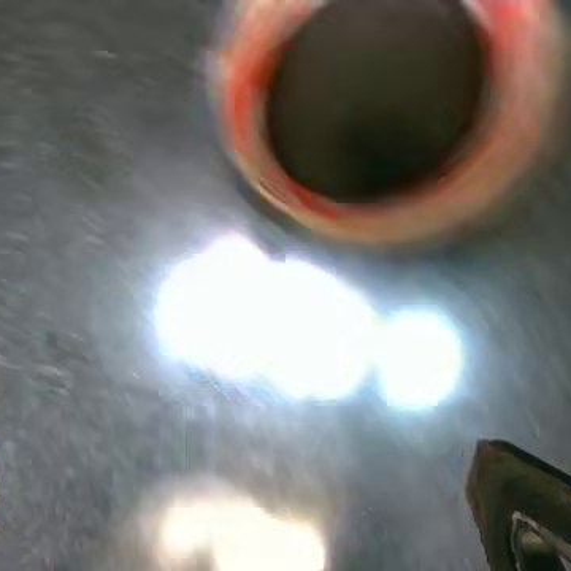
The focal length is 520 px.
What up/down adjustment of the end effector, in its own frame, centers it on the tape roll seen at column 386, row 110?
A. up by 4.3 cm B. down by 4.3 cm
A
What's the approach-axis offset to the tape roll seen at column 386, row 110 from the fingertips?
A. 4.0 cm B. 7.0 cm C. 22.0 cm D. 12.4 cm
D
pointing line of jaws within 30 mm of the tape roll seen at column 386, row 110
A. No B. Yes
A
